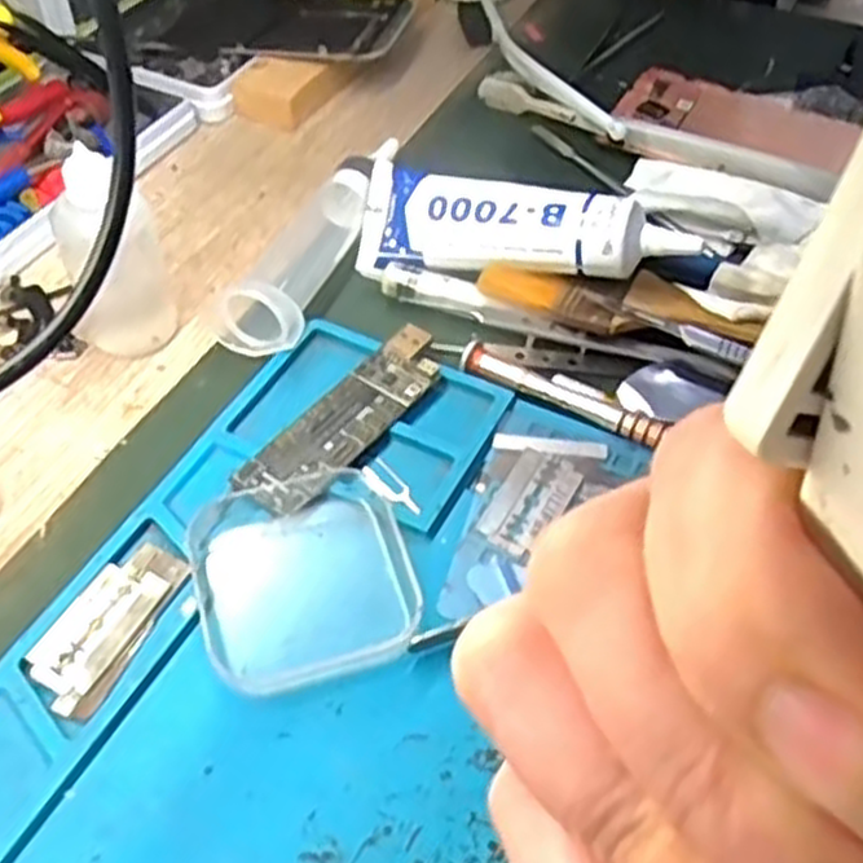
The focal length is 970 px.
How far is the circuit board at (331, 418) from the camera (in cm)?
34.0
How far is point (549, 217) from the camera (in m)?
0.37
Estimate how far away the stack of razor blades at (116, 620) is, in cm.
28.9
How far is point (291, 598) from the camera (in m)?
0.29
